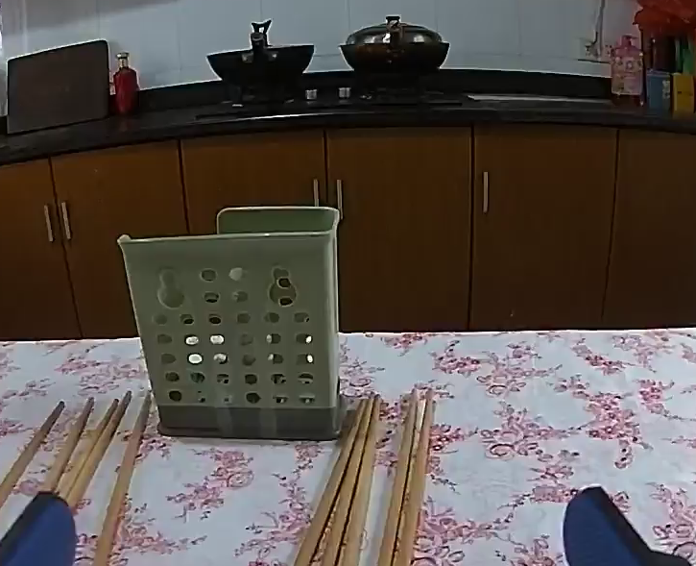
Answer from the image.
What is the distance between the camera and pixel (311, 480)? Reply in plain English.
It's roughly 14 inches from the lens.
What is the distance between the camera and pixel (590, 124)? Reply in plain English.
It's roughly 58 inches from the lens.
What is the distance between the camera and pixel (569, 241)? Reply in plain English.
It's roughly 62 inches from the lens.
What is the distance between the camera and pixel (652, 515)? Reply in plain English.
It's roughly 12 inches from the lens.
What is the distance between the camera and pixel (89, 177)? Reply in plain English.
It's roughly 59 inches from the lens.
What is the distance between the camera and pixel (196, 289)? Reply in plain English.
It's roughly 14 inches from the lens.
